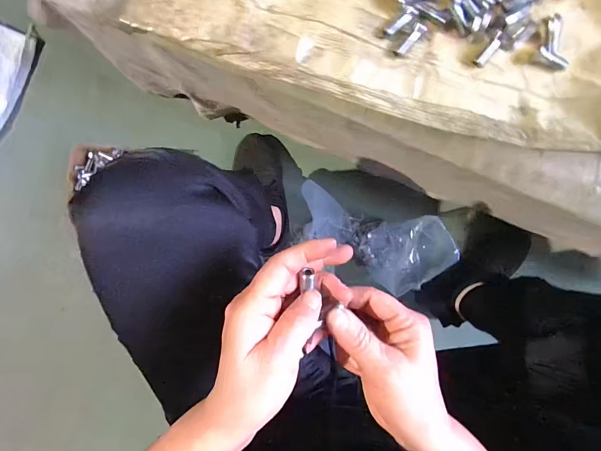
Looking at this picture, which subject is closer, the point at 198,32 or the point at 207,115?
the point at 198,32

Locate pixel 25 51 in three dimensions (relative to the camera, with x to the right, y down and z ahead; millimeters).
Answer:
(-538, -341, 638)

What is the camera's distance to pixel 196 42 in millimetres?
331

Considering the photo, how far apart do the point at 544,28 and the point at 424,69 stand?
13.3 centimetres

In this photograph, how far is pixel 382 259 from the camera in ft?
2.064

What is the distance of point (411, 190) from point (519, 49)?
29.3 centimetres

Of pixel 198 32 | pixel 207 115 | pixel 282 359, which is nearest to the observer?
pixel 282 359

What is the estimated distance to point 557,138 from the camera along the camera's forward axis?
32.2 cm

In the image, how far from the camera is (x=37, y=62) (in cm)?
64.7

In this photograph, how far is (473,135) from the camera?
339 millimetres

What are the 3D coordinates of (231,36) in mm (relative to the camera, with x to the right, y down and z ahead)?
(-70, -191, 328)

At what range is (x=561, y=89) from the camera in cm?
34.5

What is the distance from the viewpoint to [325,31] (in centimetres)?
33.3

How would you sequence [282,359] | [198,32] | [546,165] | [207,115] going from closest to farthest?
[282,359]
[198,32]
[546,165]
[207,115]

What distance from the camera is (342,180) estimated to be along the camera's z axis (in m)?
0.652

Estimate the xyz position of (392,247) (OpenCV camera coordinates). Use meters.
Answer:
(0.175, 0.042, 0.619)

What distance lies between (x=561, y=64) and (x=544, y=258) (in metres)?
0.466

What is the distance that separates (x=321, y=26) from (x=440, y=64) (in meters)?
0.129

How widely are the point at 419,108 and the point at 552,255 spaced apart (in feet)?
1.743

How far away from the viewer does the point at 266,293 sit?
8.10 inches

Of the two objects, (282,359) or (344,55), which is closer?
(282,359)

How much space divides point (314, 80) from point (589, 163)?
0.308 meters

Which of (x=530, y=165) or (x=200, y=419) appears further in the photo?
(x=530, y=165)
